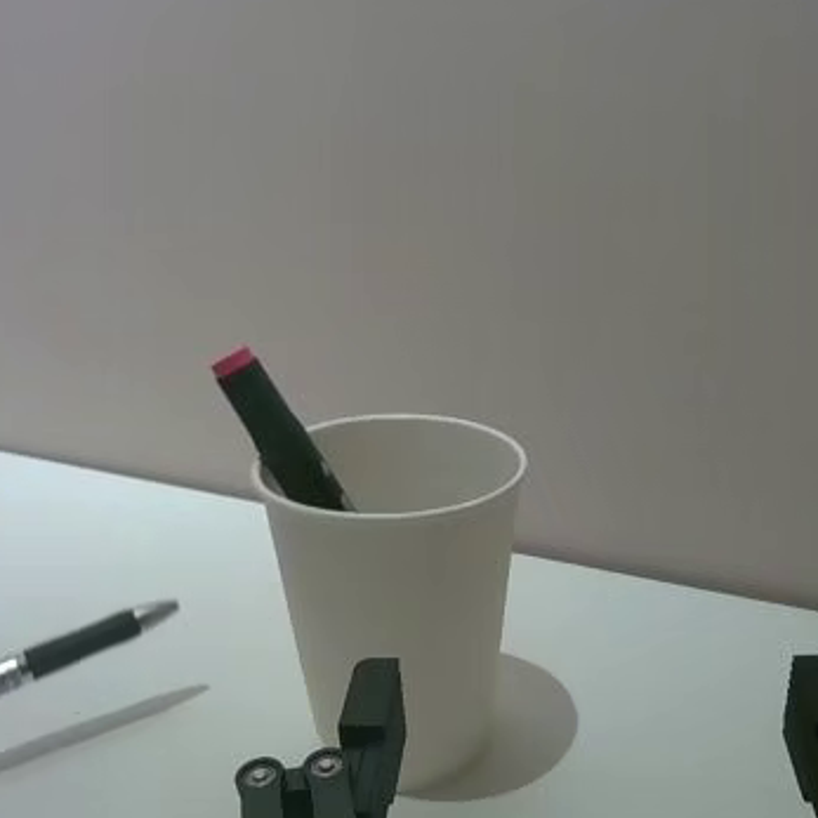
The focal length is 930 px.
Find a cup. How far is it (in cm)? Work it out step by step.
Pixel: (399, 576)
Endpoints: (283, 583), (502, 613)
Apparent span = √((502 − 283)² + (613 − 583)²) = 221 px
Actual span ≈ 7.2 cm
Distance = focal length × actual span / apparent span = 930 × 7.2 / 221 = 30.3 cm
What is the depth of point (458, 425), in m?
0.339
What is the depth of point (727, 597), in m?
0.457
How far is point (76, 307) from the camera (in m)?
0.548
